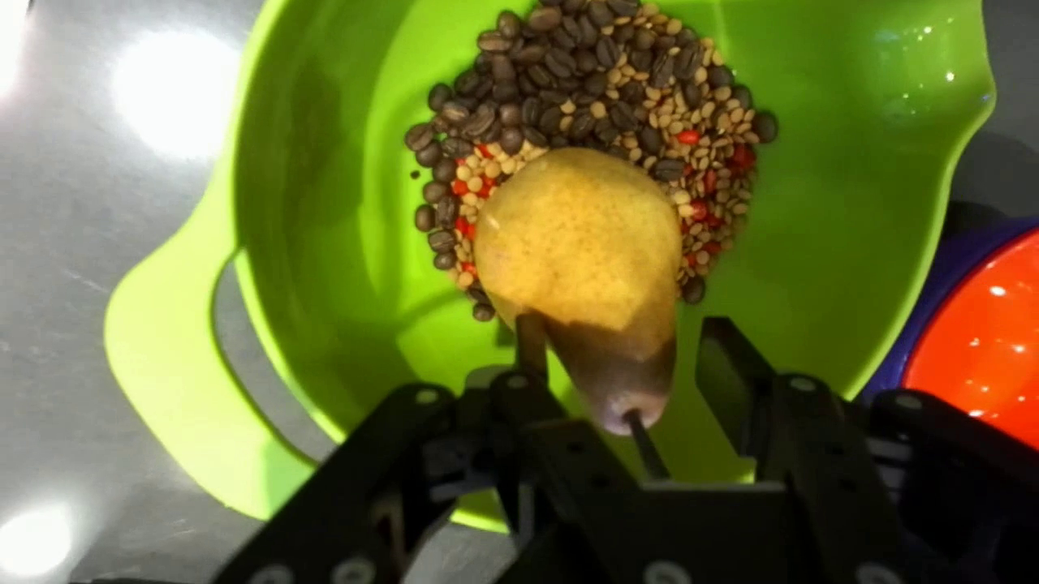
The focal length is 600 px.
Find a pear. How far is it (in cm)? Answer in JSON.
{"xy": [580, 244], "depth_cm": 17.0}
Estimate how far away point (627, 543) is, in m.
0.07
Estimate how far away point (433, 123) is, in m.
0.21
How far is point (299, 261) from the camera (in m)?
0.17
